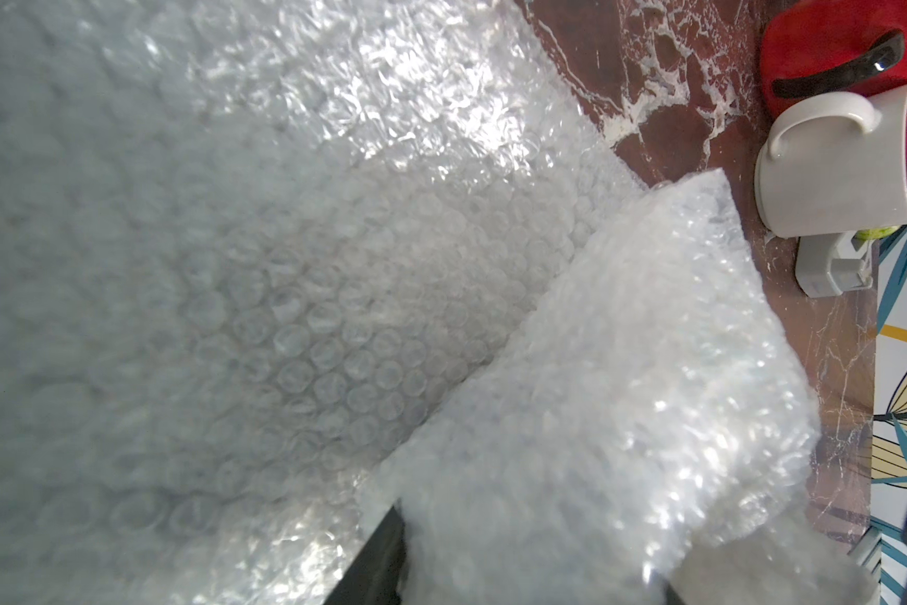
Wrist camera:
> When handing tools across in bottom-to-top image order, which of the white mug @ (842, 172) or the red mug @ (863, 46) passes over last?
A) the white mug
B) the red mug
B)
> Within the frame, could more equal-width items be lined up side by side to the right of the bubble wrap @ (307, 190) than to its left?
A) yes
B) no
A)
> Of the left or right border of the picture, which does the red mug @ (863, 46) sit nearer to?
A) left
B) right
B)
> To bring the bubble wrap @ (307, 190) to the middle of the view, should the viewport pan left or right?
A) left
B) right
A)
